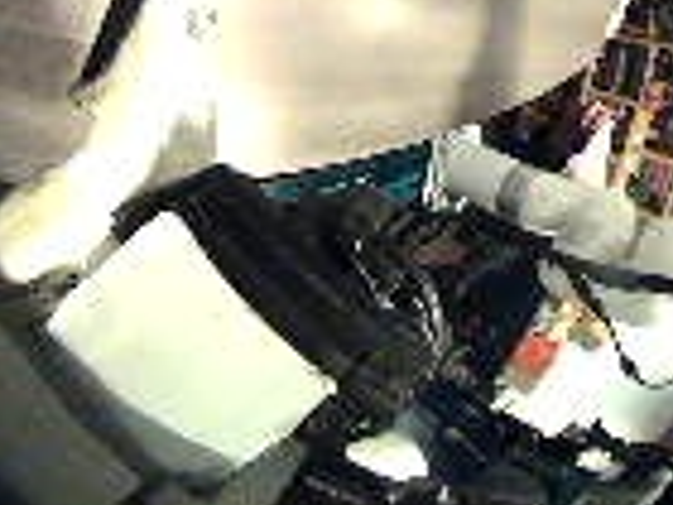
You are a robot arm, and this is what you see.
In this image, the depth of point (324, 55) is roughly 26.3 centimeters.
Measured from the camera, point (444, 16) is 31.1 centimeters away.
The camera depth at point (454, 45) is 34.8 centimeters.
